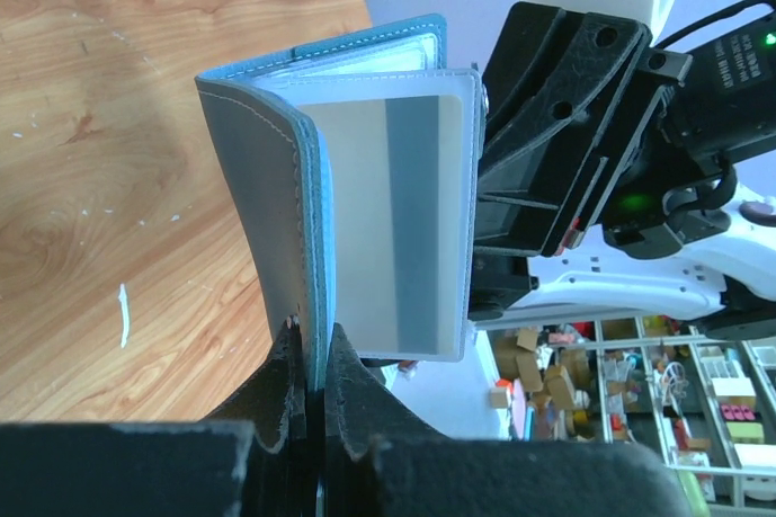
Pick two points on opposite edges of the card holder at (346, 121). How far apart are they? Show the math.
True span ~ 10.0 cm
Edges: (328, 39), (404, 358)
Apparent span = sqrt((404 - 328)**2 + (358 - 39)**2) = 328 px
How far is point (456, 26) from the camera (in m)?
0.658
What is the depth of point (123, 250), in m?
0.265
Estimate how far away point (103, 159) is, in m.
0.262
